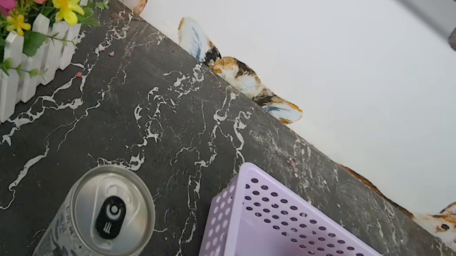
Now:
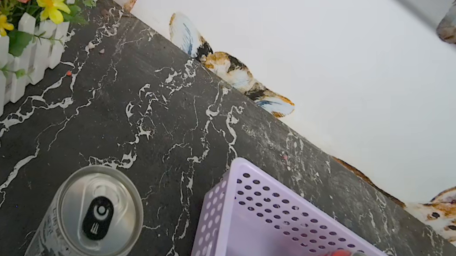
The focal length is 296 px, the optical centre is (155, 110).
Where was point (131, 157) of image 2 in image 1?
[139, 160]
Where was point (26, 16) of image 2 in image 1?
[40, 17]
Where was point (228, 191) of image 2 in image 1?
[237, 195]
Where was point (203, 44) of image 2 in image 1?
[211, 48]
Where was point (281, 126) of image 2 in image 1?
[289, 132]
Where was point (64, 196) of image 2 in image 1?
[77, 195]
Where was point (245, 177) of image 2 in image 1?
[253, 182]
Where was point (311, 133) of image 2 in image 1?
[318, 140]
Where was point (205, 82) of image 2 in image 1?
[213, 87]
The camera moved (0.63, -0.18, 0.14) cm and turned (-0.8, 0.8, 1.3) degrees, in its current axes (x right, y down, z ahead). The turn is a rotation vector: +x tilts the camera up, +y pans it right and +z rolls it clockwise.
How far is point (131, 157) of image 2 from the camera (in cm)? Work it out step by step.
Same point in image 1: (139, 160)
Lens distortion: small
Without the rotation = (139, 160) rotated by (0.8, -0.8, -1.3) degrees = (136, 156)
Parallax in x = 136 - 131 = 5 px, too small to triangulate
Depth ≈ 38.4 cm
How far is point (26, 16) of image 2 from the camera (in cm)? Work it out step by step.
Same point in image 1: (40, 17)
Lens distortion: small, but non-square pixels can throw off triangulation
Depth ≈ 27.1 cm
